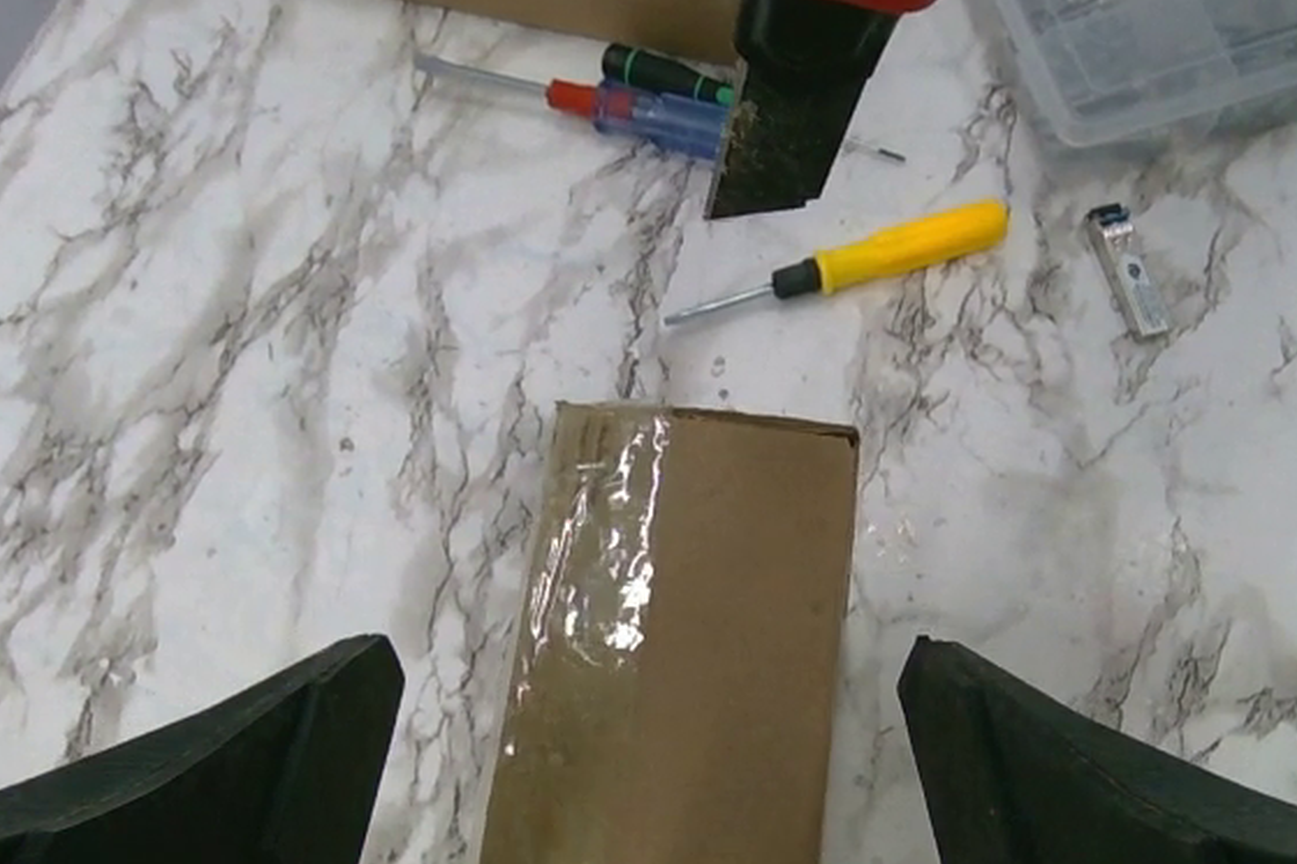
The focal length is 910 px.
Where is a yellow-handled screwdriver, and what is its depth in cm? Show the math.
Pixel: (927, 242)
Opposite edges: (663, 324), (1008, 217)
Apparent size = √((1008 - 663)² + (324 - 217)²) = 361 px
Real size ≈ 15.0 cm
Distance = focal length · real size / apparent size = 910 · 15.0 / 361 = 37.8 cm
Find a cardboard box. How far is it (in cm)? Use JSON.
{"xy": [679, 17], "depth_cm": 40.7}
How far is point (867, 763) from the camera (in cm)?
33.6
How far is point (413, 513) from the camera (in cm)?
38.8
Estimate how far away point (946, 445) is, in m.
0.365
